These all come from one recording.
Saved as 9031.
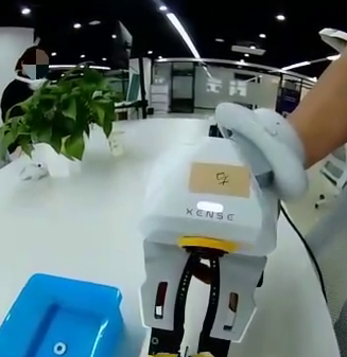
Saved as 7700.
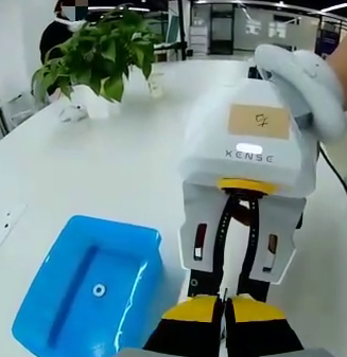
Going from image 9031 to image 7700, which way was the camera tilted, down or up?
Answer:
down
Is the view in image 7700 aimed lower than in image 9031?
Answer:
yes
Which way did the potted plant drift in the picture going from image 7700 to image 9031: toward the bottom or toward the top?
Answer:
toward the bottom
